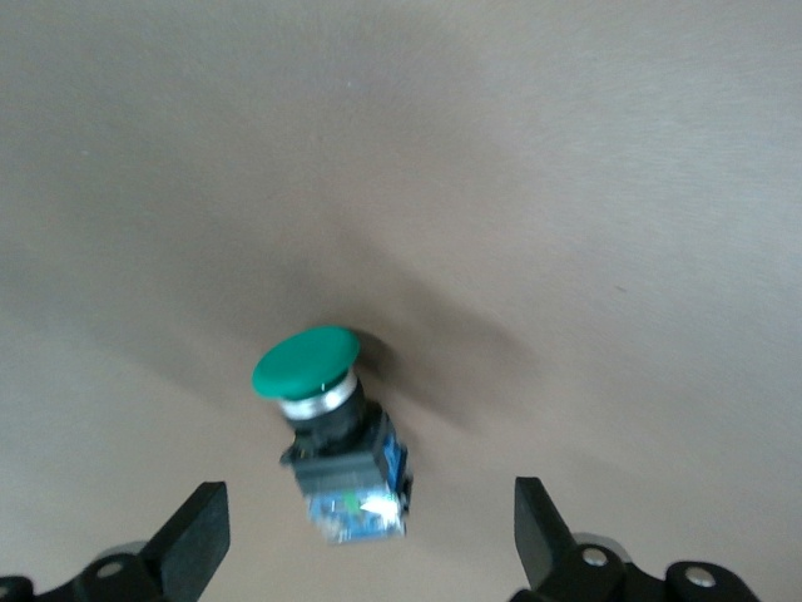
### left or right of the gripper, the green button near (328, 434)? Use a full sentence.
The green button near (328, 434) lies to the gripper's left.

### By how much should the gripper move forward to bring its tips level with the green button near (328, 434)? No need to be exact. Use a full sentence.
The approach depth from the fingertips to the green button near (328, 434) is about 0.01 m.

